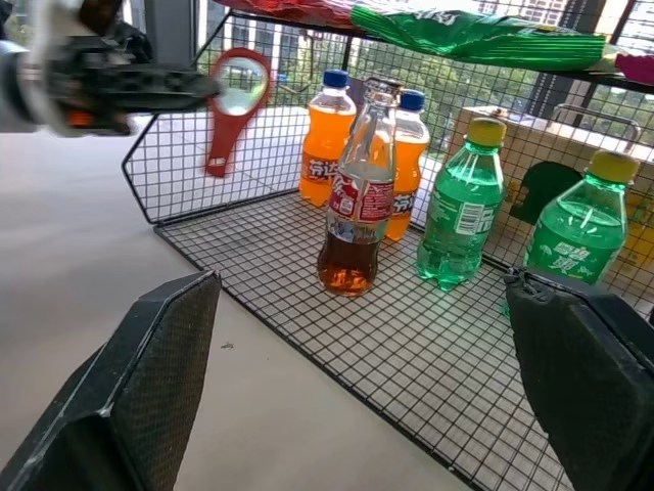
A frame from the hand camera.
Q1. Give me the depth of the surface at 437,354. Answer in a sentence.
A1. That's 0.309 m.

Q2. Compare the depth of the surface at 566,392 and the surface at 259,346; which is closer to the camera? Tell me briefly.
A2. Should be the surface at 566,392.

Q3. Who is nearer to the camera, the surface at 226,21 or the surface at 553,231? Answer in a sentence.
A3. The closer one is the surface at 553,231.

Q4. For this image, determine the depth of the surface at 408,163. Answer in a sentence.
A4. I'd estimate 0.401 m.

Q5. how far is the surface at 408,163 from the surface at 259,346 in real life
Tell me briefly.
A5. ~0.231 m

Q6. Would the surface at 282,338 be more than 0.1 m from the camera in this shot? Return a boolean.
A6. True

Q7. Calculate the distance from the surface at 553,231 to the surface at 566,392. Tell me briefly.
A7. Best guess: 0.266 m.

